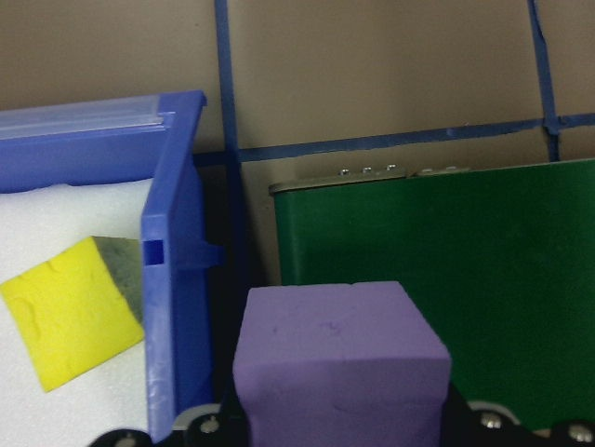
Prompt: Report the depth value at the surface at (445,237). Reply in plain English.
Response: It's roughly 25.1 cm from the lens.

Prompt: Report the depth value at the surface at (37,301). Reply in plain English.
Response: It's roughly 22.5 cm from the lens.

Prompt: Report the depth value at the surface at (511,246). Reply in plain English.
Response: It's roughly 25.0 cm from the lens.

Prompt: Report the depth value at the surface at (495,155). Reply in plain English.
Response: It's roughly 32.4 cm from the lens.

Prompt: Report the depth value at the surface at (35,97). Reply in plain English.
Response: It's roughly 33.3 cm from the lens.

